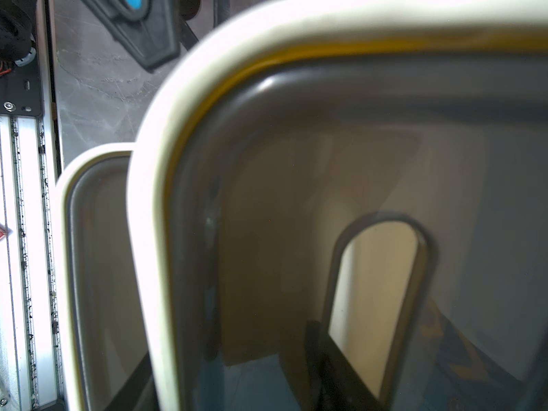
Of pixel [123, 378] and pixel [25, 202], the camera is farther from pixel [25, 202].
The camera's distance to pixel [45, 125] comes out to 31.9 cm.
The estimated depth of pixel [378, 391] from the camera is 6.9 cm.
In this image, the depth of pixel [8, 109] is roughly 28.6 cm.
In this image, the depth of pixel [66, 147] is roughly 33.6 cm.
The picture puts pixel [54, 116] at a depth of 32.7 cm.
